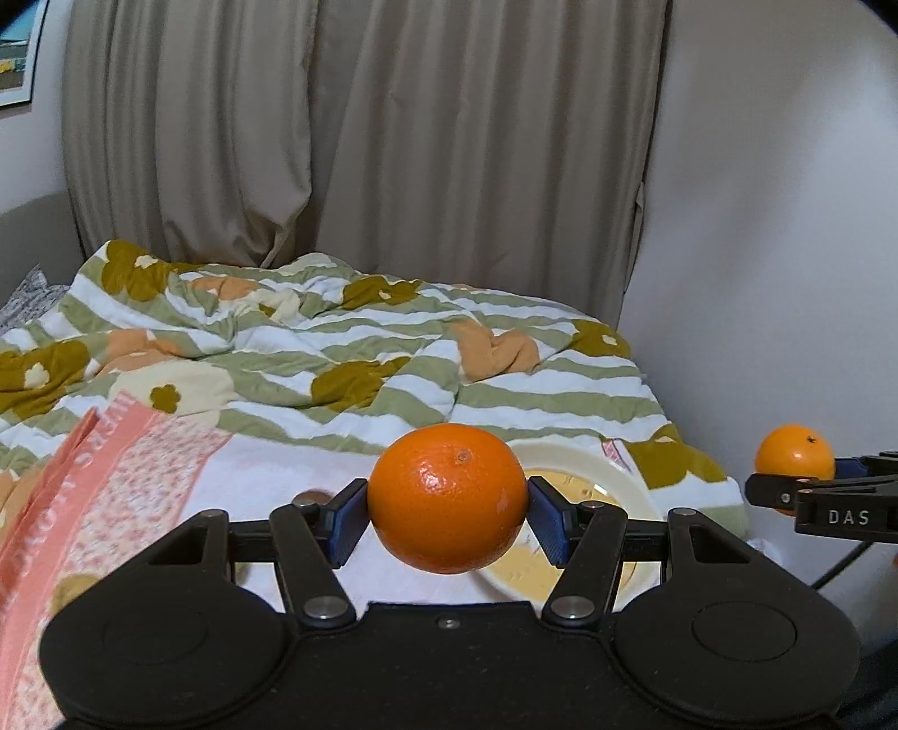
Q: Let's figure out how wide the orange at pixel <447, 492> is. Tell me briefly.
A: About 5.2 cm.
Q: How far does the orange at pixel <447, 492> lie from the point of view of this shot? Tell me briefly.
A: Somewhere near 12.1 cm.
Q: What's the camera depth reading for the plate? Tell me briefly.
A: 42.4 cm from the camera.
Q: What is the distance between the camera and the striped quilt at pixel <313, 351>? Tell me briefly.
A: Its depth is about 87.9 cm.
